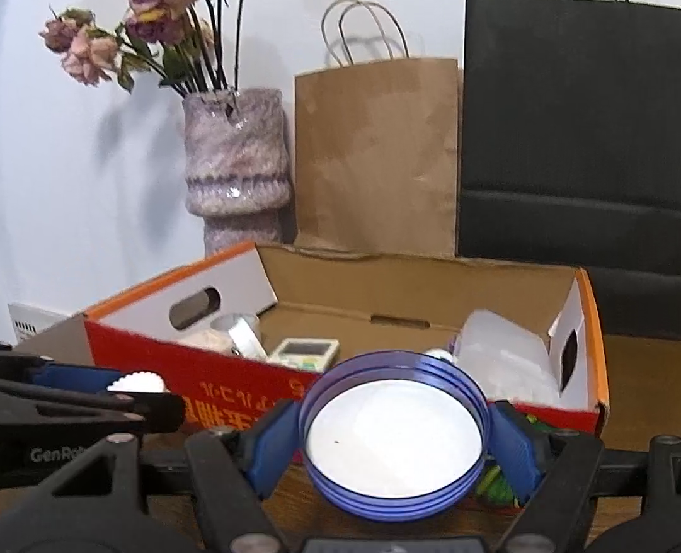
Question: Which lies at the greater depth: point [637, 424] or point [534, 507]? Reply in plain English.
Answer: Between point [637, 424] and point [534, 507], the one lying at greater depth is point [637, 424].

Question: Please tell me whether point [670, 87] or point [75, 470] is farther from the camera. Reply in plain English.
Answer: For point [670, 87] versus point [75, 470], the deeper object is point [670, 87].

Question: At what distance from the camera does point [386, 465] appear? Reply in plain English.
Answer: Point [386, 465] is at a depth of 13.8 cm.

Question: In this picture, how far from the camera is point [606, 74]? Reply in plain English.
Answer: Point [606, 74] has a depth from the camera of 34.4 cm.

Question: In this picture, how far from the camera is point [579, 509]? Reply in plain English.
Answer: Relative to the camera, point [579, 509] sits at a depth of 5.9 cm.

